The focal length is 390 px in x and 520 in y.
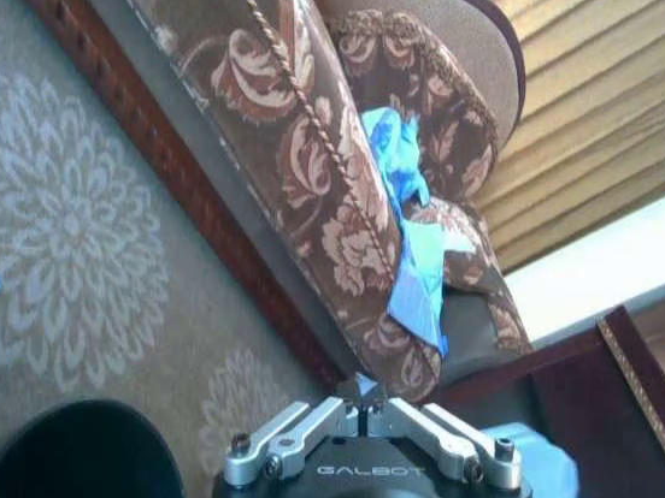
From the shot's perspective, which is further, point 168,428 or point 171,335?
point 171,335

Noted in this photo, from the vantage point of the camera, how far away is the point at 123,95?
0.75 meters

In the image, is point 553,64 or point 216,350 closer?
point 216,350

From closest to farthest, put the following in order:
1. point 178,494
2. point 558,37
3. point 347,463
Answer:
1. point 347,463
2. point 178,494
3. point 558,37

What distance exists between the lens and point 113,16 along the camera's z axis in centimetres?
68.7

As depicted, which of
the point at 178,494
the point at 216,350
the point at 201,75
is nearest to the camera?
the point at 178,494

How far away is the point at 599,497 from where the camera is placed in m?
0.53

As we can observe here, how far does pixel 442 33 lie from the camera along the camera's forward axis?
1.60 meters

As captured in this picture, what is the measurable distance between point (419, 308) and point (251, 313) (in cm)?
47.5

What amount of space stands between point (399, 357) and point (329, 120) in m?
0.56

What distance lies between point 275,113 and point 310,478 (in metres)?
0.64

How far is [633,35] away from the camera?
2244 millimetres

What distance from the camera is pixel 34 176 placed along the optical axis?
2.195 feet

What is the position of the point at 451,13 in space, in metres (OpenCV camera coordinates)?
(0.481, -0.714, 1.597)

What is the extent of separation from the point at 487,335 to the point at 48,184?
1.21m

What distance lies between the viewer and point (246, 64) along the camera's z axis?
673 millimetres

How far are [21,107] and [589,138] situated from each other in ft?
9.81

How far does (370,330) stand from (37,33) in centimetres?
84.0

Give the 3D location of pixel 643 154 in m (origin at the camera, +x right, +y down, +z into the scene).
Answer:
(2.165, -0.493, 2.694)

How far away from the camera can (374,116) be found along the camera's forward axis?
1193mm

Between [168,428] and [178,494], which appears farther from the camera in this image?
[168,428]

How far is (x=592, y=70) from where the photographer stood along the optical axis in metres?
2.35

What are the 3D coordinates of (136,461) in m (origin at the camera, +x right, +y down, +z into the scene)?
(-0.225, 0.184, 0.449)
